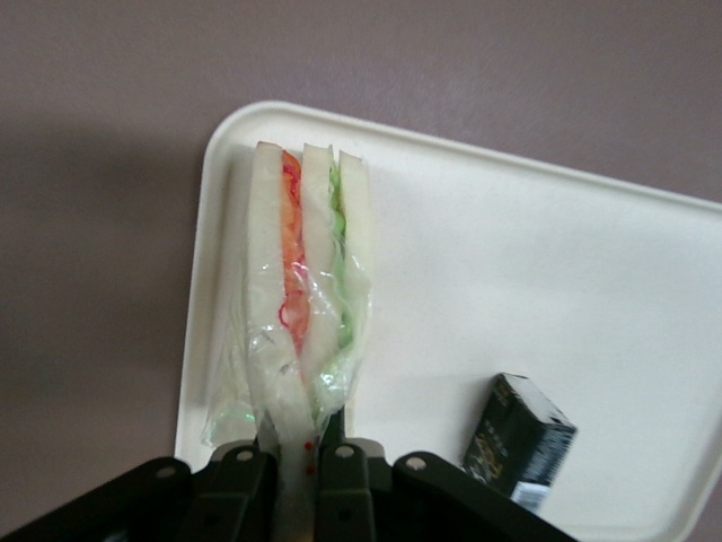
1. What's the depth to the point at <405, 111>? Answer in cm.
22.6 cm.
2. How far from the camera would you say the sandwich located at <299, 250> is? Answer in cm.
15.5 cm.
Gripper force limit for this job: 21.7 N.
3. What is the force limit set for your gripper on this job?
21.7 N
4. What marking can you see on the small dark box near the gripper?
It has pale printed lettering or designs on its dark sides, and a whitish patch with fine lines like a barcode.
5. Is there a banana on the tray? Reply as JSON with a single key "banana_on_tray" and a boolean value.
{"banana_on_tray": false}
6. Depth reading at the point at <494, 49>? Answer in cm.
22.4 cm.
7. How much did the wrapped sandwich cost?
I can't tell the sandwich's price from this photo.
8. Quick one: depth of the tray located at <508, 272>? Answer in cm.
25.8 cm.
